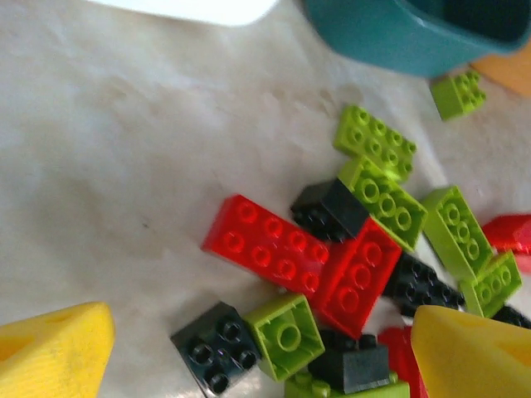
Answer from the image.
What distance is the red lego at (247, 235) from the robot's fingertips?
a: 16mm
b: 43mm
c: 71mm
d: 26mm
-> c
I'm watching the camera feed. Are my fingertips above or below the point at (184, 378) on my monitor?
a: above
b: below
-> a
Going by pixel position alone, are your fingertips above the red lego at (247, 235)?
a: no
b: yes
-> a
